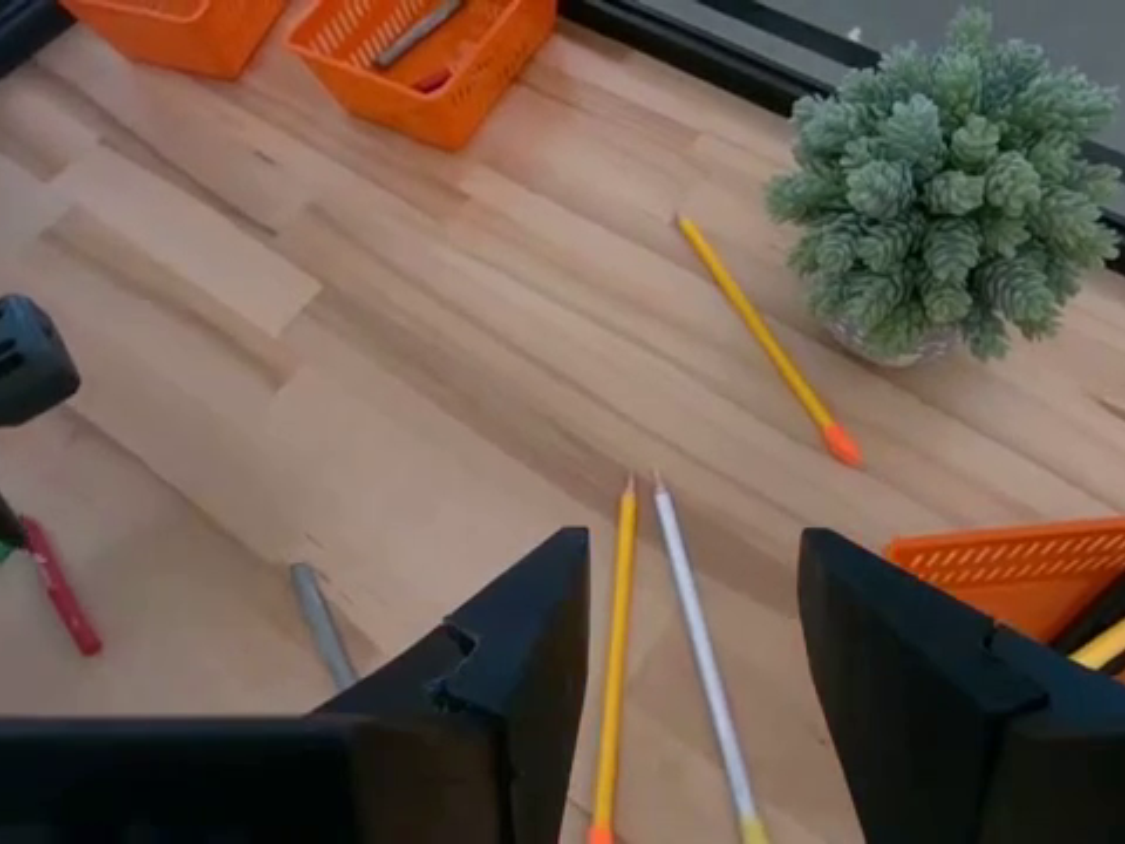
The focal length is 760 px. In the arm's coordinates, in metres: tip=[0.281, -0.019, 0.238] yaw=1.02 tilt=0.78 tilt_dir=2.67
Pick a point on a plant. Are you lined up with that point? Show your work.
Plant: pixel (955, 188)
Going straight down, the gripper lands at: (699, 698)
Error right in the image ≈ 0.103 m
Error up in the image ≈ 0.175 m
Image right, in the arm's axes = (cos(yaw), sin(yaw)) = (cos(1.02), sin(1.02)) = (0.523, 0.852)
Image up, in the arm's axes = (-sin(yaw), cos(yaw)) = (-0.852, 0.523)
Move = error right * image right + error up * image up = 0.103 * (0.523, 0.852) + 0.175 * (-0.852, 0.523) = (-0.095, 0.179) m
Target = tip + move = (0.281, -0.019) + (-0.095, 0.179) = (0.186, 0.160) m
Distance to move = sqrt((-0.095)^2 + 0.179^2) = 0.203 m
Lined up (within 0.02 m)? 0.203 >= 0.02, so no
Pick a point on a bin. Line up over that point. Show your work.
Bin: pixel (1095, 620)
Going straight down, the gripper lands at: (699, 698)
Error right in the image ≈ 0.174 m
Error up in the image ≈ 0.030 m
Image right, in the arm's axes = (cos(yaw), sin(yaw)) = (cos(1.02), sin(1.02)) = (0.523, 0.852)
Image up, in the arm's axes = (-sin(yaw), cos(yaw)) = (-0.852, 0.523)
Move = error right * image right + error up * image up = 0.174 * (0.523, 0.852) + 0.030 * (-0.852, 0.523) = (0.065, 0.164) m
Target = tip + move = (0.281, -0.019) + (0.065, 0.164) = (0.346, 0.145) m
Distance to move = sqrt(0.065^2 + 0.164^2) = 0.176 m
Already lined up (within 0.02 m)? 0.176 >= 0.02, so no
